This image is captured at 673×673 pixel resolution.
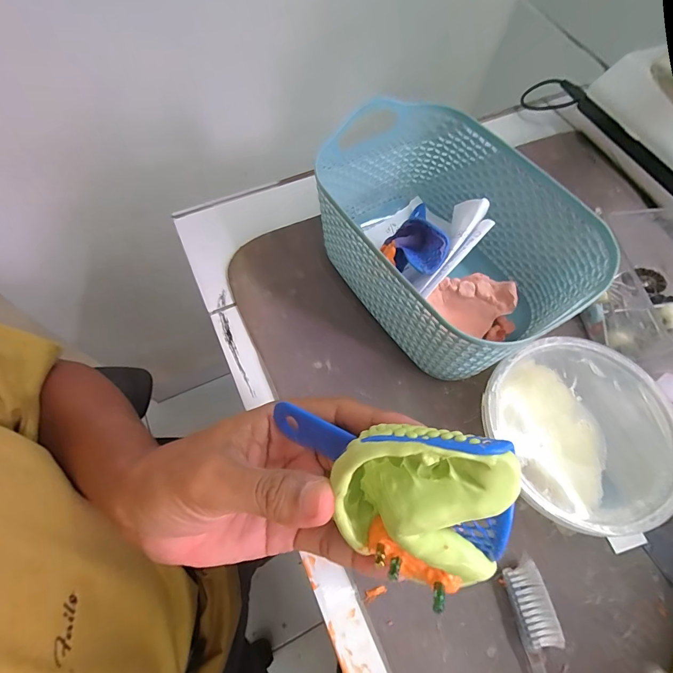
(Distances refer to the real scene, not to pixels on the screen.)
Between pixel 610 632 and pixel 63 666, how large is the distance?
0.937 feet

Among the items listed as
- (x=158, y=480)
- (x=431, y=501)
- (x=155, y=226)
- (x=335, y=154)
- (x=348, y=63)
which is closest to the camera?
(x=431, y=501)

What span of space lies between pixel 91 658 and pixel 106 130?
1.490 ft

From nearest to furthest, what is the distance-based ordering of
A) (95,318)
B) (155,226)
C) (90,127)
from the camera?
(90,127) → (155,226) → (95,318)

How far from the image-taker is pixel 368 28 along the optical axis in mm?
418

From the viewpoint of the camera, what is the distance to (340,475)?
135 millimetres

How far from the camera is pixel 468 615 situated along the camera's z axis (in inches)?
7.76

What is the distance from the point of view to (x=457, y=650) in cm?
19.0

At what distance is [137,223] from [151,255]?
72 millimetres

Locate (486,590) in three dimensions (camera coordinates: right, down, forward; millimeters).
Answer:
(82, 139, 202)

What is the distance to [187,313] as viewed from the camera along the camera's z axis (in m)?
0.715

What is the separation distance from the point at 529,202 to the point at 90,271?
0.602 metres

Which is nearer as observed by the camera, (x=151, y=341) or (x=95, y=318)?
(x=95, y=318)

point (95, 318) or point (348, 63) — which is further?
point (95, 318)

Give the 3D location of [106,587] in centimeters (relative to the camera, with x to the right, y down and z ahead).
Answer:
(-14.4, 15.7, 23.0)

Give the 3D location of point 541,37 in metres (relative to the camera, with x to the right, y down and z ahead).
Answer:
(0.285, -0.416, 0.512)

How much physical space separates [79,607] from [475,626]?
21.8cm

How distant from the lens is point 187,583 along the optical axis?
0.338 meters

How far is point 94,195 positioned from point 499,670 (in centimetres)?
59.1

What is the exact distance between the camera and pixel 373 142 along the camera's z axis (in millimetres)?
251

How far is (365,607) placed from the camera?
196mm

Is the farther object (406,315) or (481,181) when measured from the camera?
(481,181)

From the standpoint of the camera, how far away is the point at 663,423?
0.204 m
